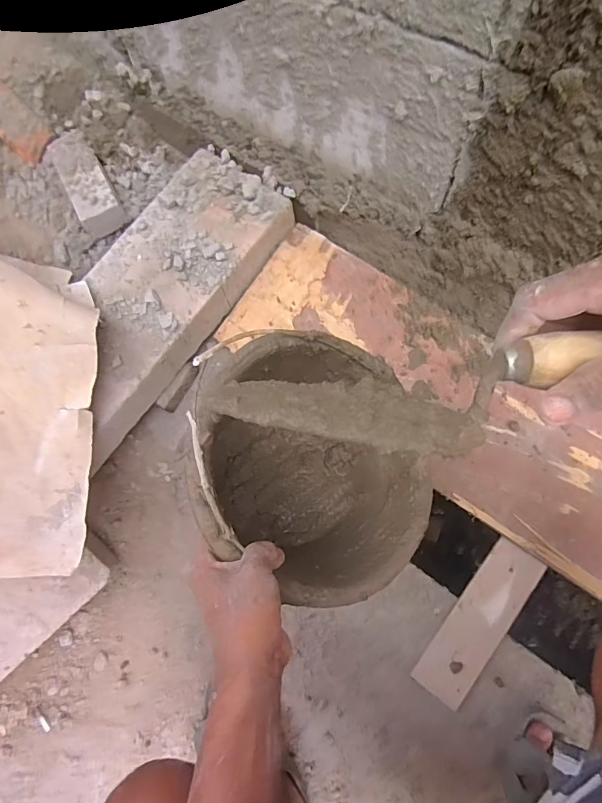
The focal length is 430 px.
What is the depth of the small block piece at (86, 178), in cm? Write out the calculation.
Opposite edges: (57, 137), (112, 233)
Actual span ≈ 20.5 cm
Apparent span = sqrt((112 - 57)^2 + (233 - 137)^2) = 111 px
Distance = focal length * actual span / apparent span = 430 * 20.5 / 111 = 79.4 cm
